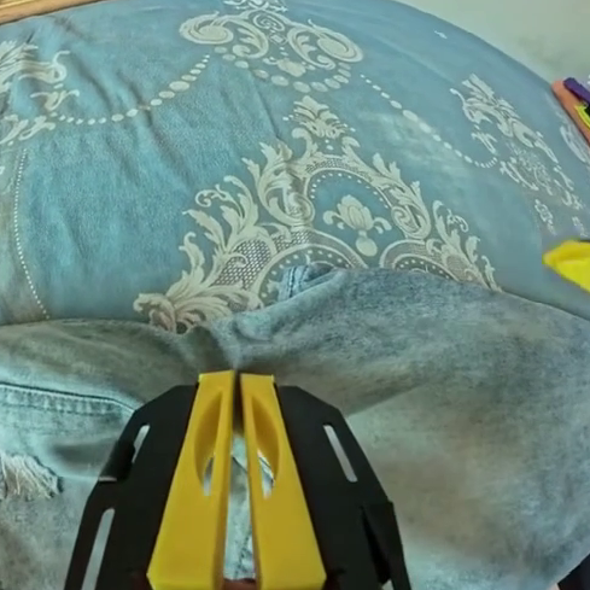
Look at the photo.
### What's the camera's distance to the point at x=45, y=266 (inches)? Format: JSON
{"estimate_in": 8.5}

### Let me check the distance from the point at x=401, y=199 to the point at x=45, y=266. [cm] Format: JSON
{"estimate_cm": 31.7}

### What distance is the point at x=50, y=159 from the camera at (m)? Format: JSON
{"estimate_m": 0.254}

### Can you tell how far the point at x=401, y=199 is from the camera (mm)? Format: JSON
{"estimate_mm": 332}

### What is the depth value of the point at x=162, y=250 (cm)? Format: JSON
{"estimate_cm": 24.3}

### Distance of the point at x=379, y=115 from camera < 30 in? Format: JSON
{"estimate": true}

